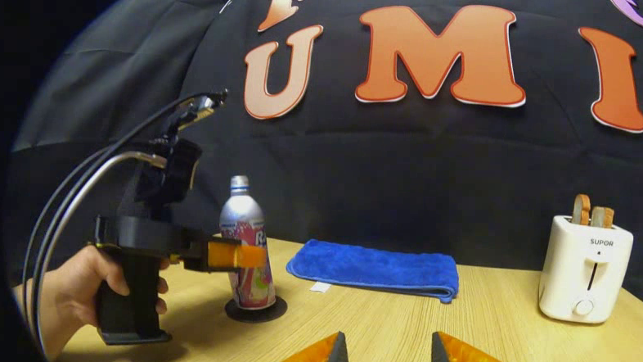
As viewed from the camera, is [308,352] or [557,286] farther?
[557,286]

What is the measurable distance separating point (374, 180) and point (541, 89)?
44.1 cm

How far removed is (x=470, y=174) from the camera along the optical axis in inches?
18.20

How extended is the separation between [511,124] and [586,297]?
1.278ft

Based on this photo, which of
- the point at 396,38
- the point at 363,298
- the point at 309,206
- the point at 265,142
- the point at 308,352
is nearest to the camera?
the point at 308,352

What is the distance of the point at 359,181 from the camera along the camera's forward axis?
59.4 cm

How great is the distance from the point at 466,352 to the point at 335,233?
1.844 ft

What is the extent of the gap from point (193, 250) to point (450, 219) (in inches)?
18.97

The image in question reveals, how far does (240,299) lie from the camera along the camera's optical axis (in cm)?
30.5

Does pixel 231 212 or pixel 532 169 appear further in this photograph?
pixel 532 169

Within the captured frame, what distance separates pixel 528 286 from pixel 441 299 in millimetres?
197

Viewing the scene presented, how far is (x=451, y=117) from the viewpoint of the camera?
47.2cm

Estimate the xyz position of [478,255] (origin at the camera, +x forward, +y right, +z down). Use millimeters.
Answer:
(467, 337, 177)

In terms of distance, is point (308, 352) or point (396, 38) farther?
point (396, 38)

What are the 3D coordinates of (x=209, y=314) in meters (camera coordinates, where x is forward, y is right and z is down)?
(0.322, -0.185, 0.213)

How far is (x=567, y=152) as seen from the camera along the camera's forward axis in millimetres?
342

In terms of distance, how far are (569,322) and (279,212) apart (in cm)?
72.9

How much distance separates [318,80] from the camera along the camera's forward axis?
62.9 cm

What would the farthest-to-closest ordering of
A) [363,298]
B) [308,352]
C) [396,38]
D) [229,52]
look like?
[229,52]
[396,38]
[363,298]
[308,352]

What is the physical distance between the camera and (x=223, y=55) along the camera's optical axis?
31.92 inches

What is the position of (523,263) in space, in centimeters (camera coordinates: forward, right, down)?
(41.2, 43.5, 19.2)

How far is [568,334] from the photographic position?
0.526 feet

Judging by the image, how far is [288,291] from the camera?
414mm
